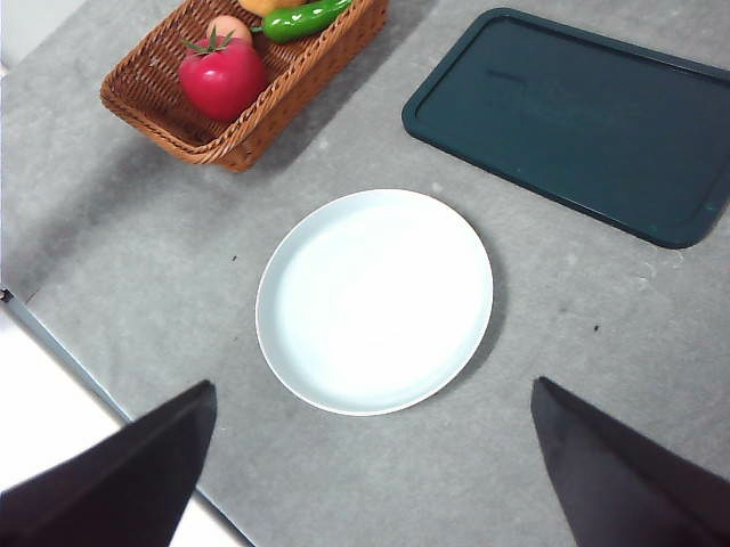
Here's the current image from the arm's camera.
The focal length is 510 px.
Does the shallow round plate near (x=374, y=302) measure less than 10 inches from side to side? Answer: Yes
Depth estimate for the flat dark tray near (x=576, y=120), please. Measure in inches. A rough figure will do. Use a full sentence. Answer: The camera is separated from the flat dark tray near (x=576, y=120) by 17 inches.
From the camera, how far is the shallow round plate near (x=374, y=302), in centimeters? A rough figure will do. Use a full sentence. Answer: The camera sees the shallow round plate near (x=374, y=302) at a depth of 40 centimeters.
